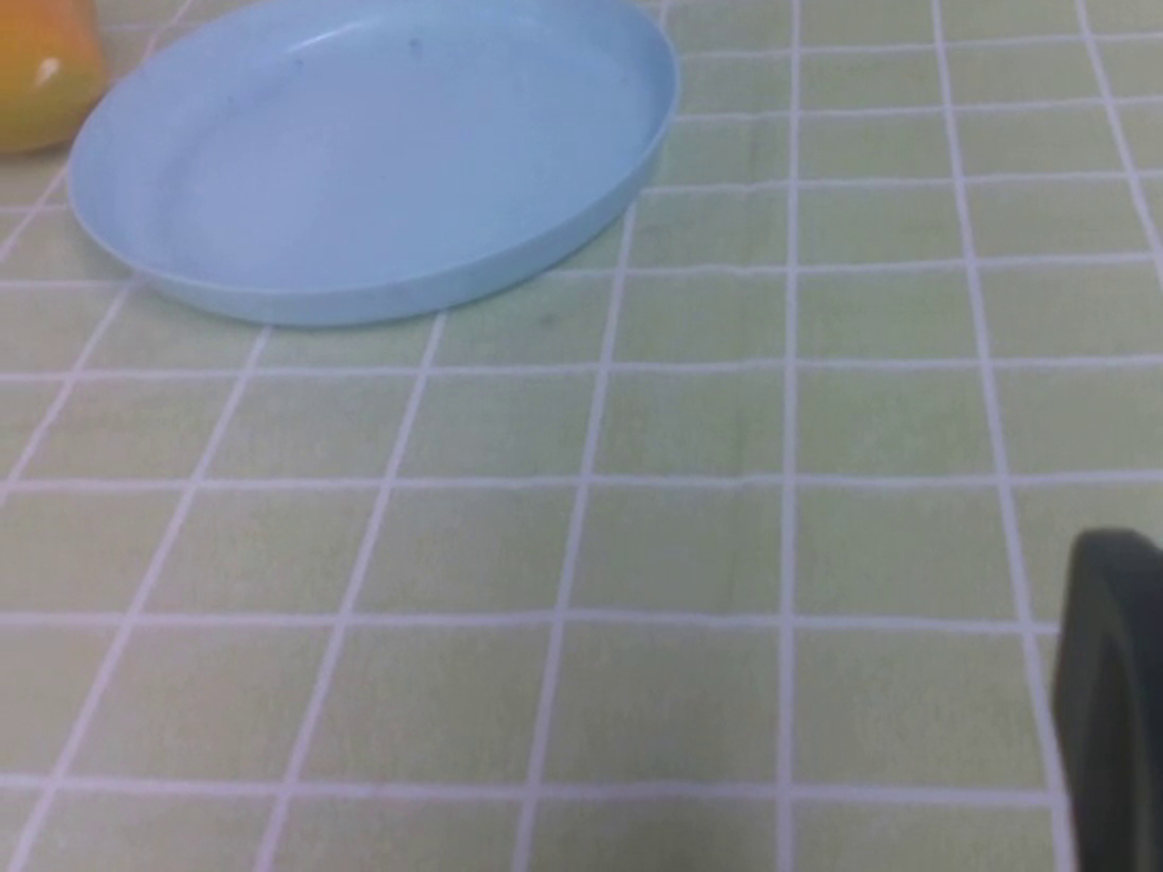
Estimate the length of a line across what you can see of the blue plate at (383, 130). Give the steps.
Actual span ≈ 19.1 cm
Edge pixels: (74, 212), (678, 82)
Apparent span = √((678 - 74)² + (212 - 82)²) = 618 px
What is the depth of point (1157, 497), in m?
0.296
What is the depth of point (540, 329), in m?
0.360
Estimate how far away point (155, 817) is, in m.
0.257
